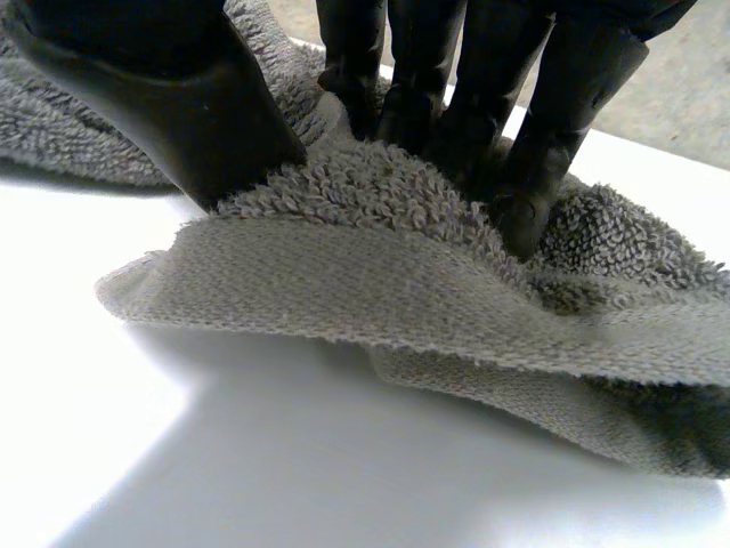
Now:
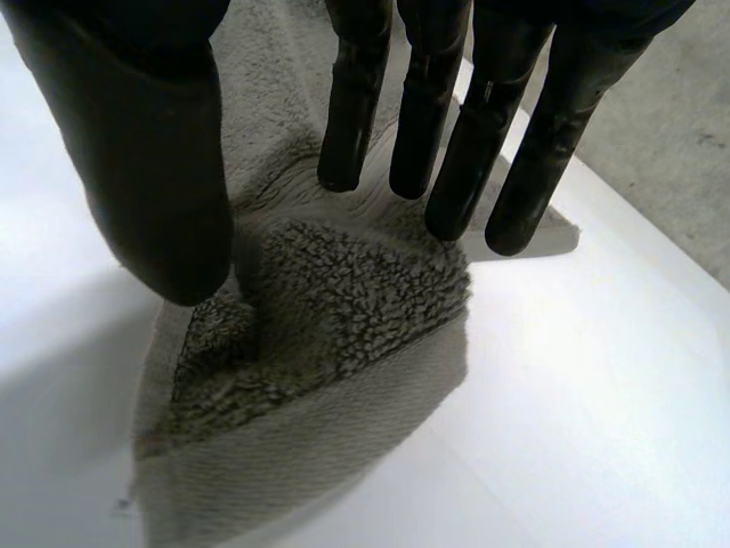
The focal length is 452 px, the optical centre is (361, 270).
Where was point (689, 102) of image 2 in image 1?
[701, 38]
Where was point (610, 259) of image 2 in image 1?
[709, 215]
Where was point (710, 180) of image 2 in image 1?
out of view
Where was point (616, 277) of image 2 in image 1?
[729, 231]
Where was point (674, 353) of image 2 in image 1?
out of view
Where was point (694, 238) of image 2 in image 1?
out of view
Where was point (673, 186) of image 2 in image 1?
[719, 122]
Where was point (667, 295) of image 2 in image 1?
out of view
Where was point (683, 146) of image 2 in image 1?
[713, 81]
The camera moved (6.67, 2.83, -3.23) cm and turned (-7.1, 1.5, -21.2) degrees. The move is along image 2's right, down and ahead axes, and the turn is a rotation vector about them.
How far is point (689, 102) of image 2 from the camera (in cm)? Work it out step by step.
Same point in image 1: (701, 38)
Lens distortion: small
Corrected for the turn = (701, 38) rotated by (7.1, -1.5, 21.2) degrees = (774, 116)
Parallax in x = 774 - 689 = 85 px
Pixels from centre = 774 - 361 = 413 px
Depth = (focal length · move right - pixels from centre · move ahead) / parallax = (452 · 6.67 - 413 · (-3.23)) / 85 = (3014.84 - (-1333.99)) / 85 = 4348.83 / 85 = 51.2 cm
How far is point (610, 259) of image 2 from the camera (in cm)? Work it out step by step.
Same point in image 1: (709, 215)
Lens distortion: small
Corrected for the turn = (709, 215) rotated by (7.1, -1.5, 21.2) degrees = (699, 287)
Parallax in x = 699 - 610 = 89 px
Pixels from centre = 699 - 361 = 338 px
Depth = (focal length · move right - pixels from centre · move ahead) / parallax = (452 · 6.67 - 338 · (-3.23)) / 89 = (3014.84 - (-1091.74)) / 89 = 4106.58 / 89 = 46.1 cm
